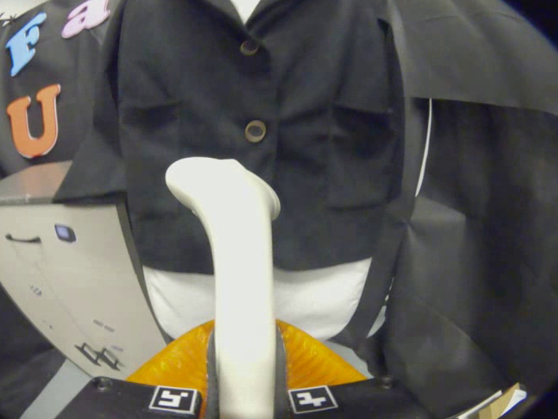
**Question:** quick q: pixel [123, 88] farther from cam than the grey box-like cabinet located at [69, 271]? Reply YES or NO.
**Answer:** NO

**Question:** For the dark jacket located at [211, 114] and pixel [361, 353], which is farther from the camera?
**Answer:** Farther: pixel [361, 353]

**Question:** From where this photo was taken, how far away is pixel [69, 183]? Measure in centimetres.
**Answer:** It's 26.9 cm away.

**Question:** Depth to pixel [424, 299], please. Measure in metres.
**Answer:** About 0.798 m.

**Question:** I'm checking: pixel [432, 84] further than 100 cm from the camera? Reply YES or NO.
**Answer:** NO

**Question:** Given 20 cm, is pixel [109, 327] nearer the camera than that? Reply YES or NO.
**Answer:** NO

